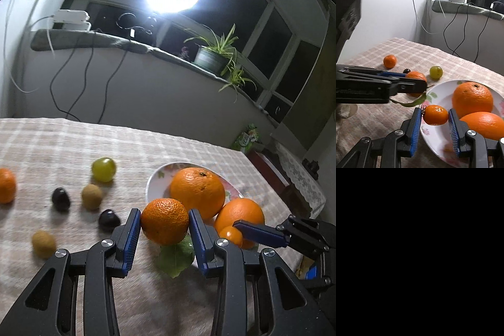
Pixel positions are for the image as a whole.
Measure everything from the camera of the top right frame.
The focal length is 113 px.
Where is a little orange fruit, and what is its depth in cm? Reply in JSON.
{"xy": [435, 115], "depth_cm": 11.2}
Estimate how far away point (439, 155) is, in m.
0.115
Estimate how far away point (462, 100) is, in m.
0.164
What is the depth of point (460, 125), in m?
0.088
